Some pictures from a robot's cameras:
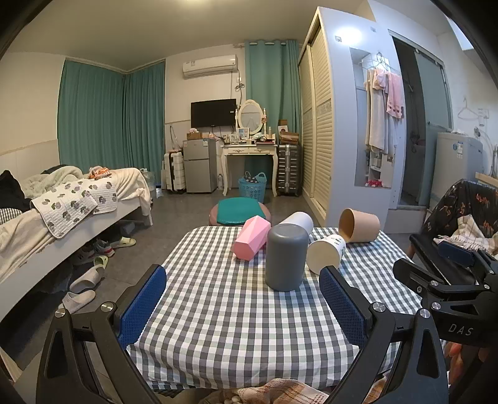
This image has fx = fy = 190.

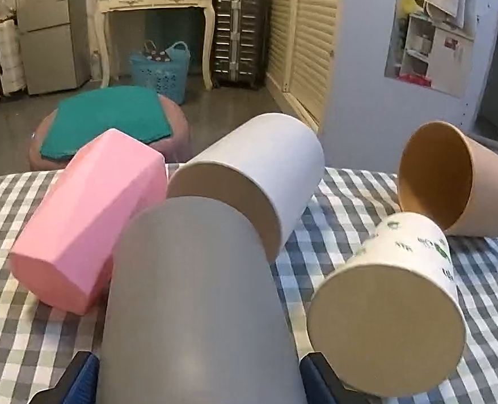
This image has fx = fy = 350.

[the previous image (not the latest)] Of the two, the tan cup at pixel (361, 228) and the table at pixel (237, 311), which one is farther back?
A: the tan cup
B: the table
A

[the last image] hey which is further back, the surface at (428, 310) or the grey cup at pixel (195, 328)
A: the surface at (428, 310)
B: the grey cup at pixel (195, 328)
A

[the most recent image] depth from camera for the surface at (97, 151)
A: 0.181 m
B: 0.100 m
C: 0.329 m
A

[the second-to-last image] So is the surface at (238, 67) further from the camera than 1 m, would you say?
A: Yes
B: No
A

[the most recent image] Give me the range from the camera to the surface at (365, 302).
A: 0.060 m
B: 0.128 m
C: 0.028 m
B

